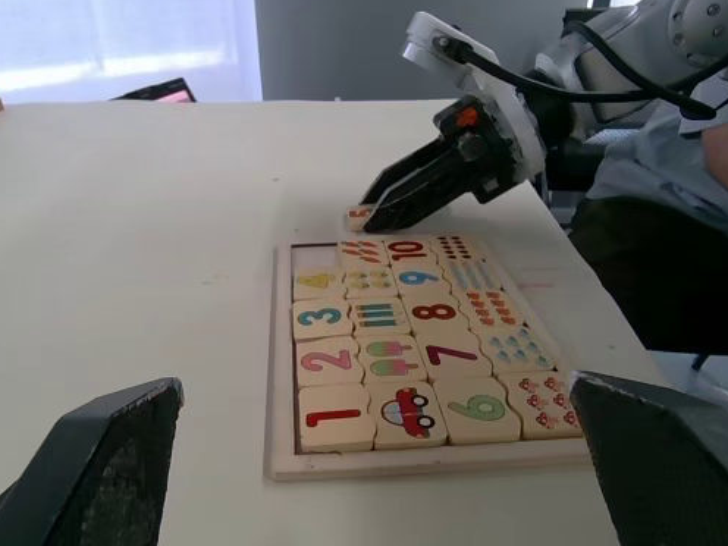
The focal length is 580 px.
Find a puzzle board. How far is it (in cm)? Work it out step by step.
Location: (416, 364)
Edge pixels: (270, 360), (555, 345)
Size in pixels = √((555 - 270)² + (360 - 345)²) = 285 px
Real size ≈ 13.1 cm
Depth = focal length · real size / size in pixels = 580 · 13.1 / 285 = 26.7 cm
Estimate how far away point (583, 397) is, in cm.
9.8
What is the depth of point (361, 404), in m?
0.227
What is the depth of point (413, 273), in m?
0.323
